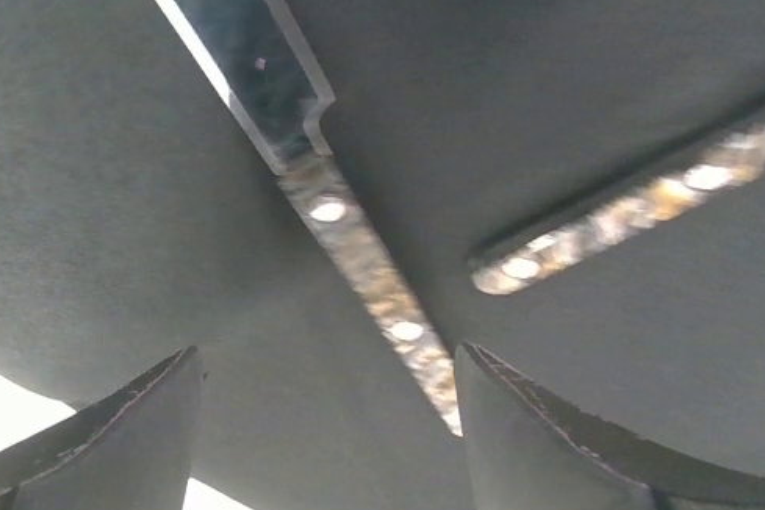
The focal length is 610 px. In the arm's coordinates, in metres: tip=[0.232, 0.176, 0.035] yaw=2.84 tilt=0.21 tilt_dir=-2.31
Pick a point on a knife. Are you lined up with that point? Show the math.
Knife: pixel (299, 158)
Going straight down, the gripper lands at: (321, 312)
Offset right in the image ≈ -0.003 m
Offset up in the image ≈ 0.047 m
Image right, in the arm's axes = (cos(yaw), sin(yaw)) = (cos(2.84), sin(2.84)) = (-0.955, 0.297)
Image up, in the arm's axes = (-sin(yaw), cos(yaw)) = (-0.297, -0.955)
Move = offset right × image right + offset up × image up = -0.003 × (-0.955, 0.297) + 0.047 × (-0.297, -0.955) = (-0.011, -0.046) m
Target = tip + move = (0.232, 0.176) + (-0.011, -0.046) = (0.221, 0.130) m
Length of the move = √((-0.011)² + (-0.046)²) = 0.047 m
Lined up (within 0.02 m)? 0.047 ≥ 0.02, so no
